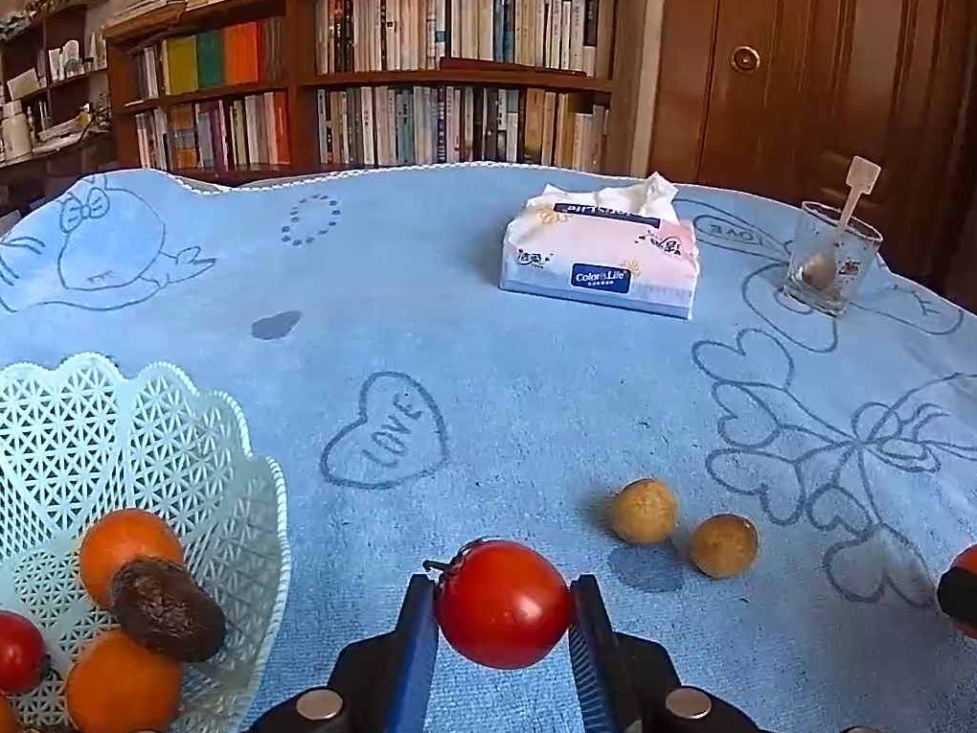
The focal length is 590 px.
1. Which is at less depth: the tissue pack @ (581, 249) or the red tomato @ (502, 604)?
the red tomato
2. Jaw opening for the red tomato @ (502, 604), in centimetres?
approx. 2.7 cm
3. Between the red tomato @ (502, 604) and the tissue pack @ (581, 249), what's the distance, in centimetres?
approx. 29.7 cm
